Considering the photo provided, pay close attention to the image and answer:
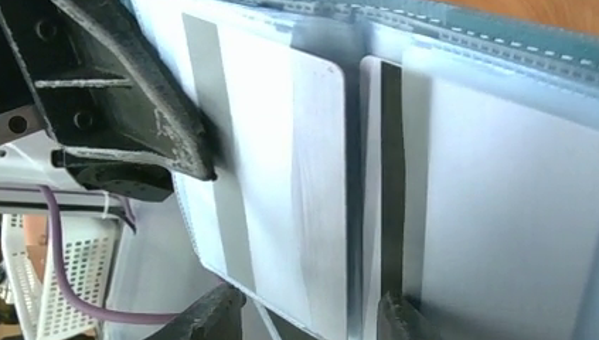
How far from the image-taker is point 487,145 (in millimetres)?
105

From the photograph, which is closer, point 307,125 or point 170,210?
point 307,125

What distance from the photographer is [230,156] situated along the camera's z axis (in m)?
0.157

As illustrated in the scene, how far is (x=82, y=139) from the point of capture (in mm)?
206

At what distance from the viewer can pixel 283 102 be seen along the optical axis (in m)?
0.133

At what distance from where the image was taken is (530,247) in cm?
10.7

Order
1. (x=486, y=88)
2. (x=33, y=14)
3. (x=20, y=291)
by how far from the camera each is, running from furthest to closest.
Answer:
1. (x=20, y=291)
2. (x=33, y=14)
3. (x=486, y=88)

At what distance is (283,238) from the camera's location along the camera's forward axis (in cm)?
15.7

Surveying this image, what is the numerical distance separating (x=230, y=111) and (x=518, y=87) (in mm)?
73

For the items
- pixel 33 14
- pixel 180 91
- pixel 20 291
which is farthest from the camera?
pixel 20 291

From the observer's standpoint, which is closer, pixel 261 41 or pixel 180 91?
pixel 261 41

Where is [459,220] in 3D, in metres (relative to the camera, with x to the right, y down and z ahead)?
(0.031, 0.010, 0.116)

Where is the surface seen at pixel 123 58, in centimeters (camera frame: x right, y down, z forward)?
(-4.5, -2.8, 16.3)

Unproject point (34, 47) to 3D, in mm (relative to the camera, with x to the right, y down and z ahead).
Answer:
(-82, -37, 196)

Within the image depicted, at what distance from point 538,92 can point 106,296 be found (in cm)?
95.5

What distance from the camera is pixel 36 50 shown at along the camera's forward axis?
19.6 centimetres

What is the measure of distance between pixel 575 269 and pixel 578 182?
17 mm

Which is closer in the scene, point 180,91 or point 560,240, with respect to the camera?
point 560,240

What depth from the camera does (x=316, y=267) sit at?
0.497ft

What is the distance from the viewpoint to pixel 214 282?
0.589 metres

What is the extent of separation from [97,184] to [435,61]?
0.411 meters

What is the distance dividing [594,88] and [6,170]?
44.0cm

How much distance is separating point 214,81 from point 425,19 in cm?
5.8
